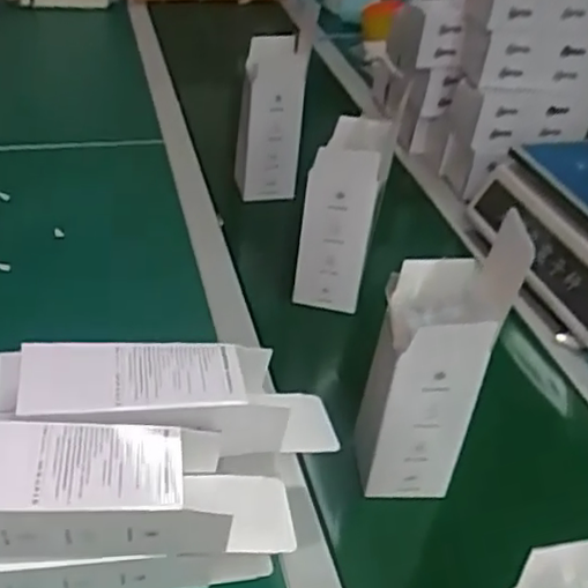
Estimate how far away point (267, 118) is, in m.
1.00
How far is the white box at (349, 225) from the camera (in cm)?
84.5
